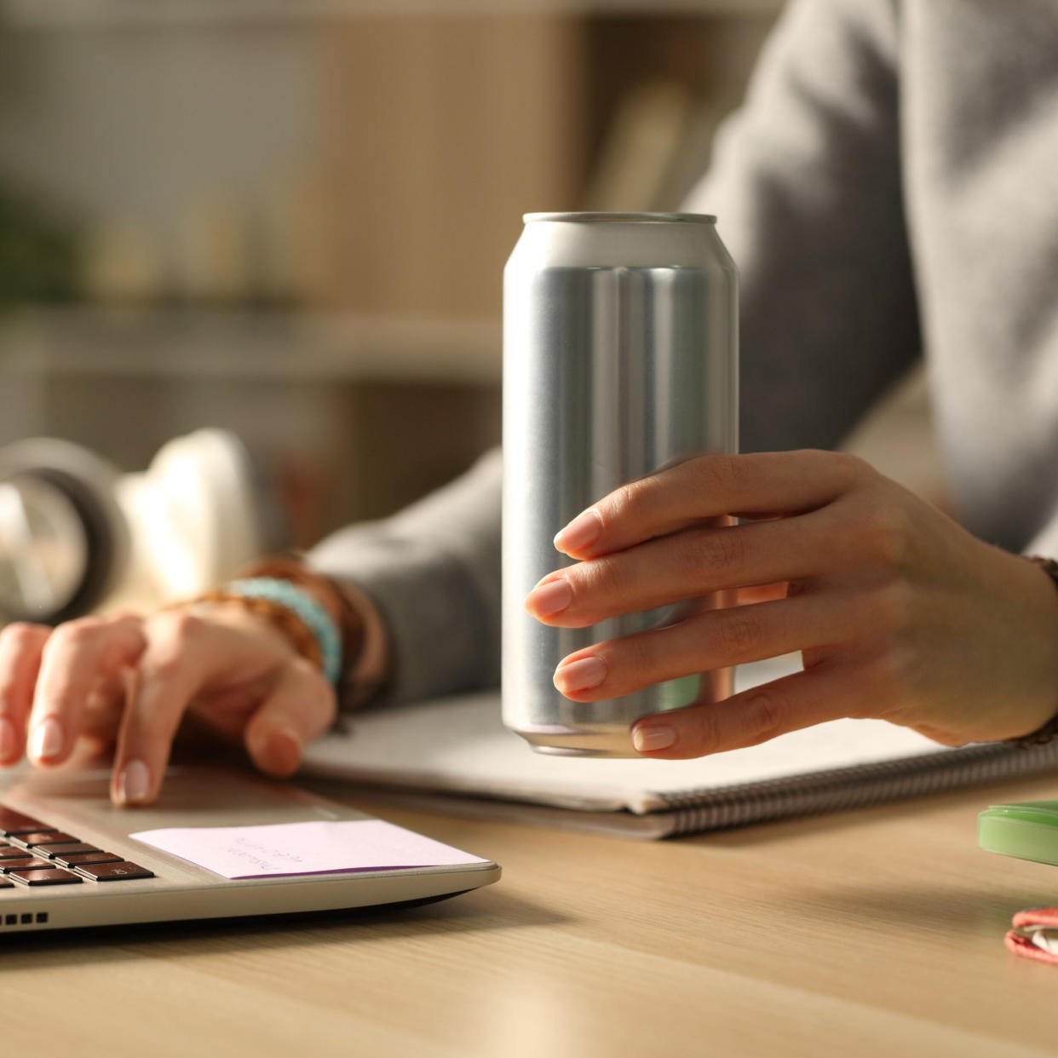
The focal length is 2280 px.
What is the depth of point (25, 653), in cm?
75.7
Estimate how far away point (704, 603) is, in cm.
60.6
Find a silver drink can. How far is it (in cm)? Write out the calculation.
Location: (604, 428)
Endpoints: (558, 750), (634, 217)
Size in pixels = √((634 - 558)² + (750 - 217)²) = 538 px
Actual size ≈ 13.8 cm
Depth = focal length × actual size / size in pixels = 2280 × 13.8 / 538 = 58.5 cm
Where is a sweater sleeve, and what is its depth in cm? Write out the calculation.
Location: (433, 583)
Endpoints: (431, 494), (435, 695)
Size in pixels = √((435 - 431)² + (695 - 494)²) = 201 px
Actual size ≈ 8.4 cm
Depth = focal length × actual size / size in pixels = 2280 × 8.4 / 201 = 95.3 cm
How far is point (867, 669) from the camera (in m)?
0.631
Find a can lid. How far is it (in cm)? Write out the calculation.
Location: (623, 217)
Endpoints: (521, 217), (714, 219)
Size in pixels = √((714 - 521)² + (219 - 217)²) = 193 px
Actual size ≈ 4.9 cm
Depth = focal length × actual size / size in pixels = 2280 × 4.9 / 193 = 57.9 cm
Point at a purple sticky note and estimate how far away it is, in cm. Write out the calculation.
Location: (304, 848)
Endpoints: (129, 835), (485, 860)
Size in pixels = √((485 - 129)² + (860 - 835)²) = 357 px
Actual size ≈ 9.8 cm
Depth = focal length × actual size / size in pixels = 2280 × 9.8 / 357 = 62.6 cm
